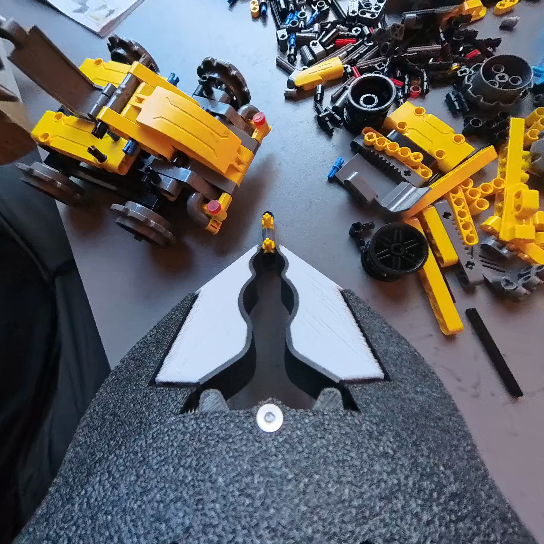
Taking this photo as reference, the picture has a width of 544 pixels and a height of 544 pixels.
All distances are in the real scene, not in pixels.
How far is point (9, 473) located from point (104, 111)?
0.991 feet

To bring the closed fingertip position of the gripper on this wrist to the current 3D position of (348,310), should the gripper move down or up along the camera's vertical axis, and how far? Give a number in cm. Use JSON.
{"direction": "down", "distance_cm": 2.9}

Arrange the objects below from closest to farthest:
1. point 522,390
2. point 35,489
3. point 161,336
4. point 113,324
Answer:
point 161,336
point 522,390
point 113,324
point 35,489

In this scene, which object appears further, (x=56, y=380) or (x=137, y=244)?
(x=56, y=380)

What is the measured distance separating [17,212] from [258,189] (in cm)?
32.9

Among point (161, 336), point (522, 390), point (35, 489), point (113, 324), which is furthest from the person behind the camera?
point (35, 489)

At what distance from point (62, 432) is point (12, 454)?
0.108 feet

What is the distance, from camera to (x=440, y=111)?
0.163m

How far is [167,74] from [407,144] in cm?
21.1

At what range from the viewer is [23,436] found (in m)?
0.210

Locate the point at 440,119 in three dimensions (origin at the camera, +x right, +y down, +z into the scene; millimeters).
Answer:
(120, -108, 162)

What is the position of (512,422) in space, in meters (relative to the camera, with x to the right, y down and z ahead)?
(0.124, 0.078, 0.118)

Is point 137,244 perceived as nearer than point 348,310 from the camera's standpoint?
No

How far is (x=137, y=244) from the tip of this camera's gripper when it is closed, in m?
0.100

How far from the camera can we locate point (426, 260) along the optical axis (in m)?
0.134

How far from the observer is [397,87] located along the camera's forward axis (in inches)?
6.55

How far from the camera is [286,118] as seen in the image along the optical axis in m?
0.178

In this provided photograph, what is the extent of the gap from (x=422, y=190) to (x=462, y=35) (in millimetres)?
140

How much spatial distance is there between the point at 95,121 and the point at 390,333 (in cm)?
19.8

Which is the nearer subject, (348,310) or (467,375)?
(348,310)

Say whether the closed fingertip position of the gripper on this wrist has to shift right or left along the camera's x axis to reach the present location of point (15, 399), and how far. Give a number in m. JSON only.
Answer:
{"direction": "left", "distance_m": 0.237}

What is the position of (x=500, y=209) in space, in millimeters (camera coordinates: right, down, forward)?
(140, -38, 140)

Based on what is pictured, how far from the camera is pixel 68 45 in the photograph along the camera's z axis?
22.6 centimetres

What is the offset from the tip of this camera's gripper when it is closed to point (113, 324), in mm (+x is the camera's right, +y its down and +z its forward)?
(-107, 50, 3)

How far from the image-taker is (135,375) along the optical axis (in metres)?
0.064

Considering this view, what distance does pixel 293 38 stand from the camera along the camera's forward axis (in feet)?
0.618

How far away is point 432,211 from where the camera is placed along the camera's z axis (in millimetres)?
140
